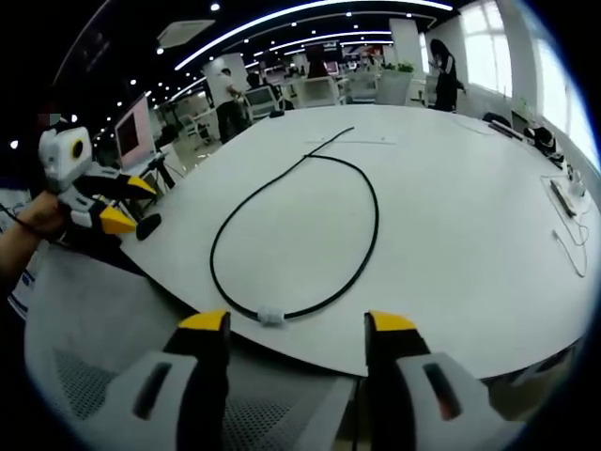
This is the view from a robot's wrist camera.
Checking: how far is the spot at <305, 215> from my camera right now?
0.352 meters
what's the gap in depth from the spot at <238, 361> to the spot at <236, 314>
0.048 meters
Estimate the distance between the camera and the spot at <293, 369>.
0.179 meters
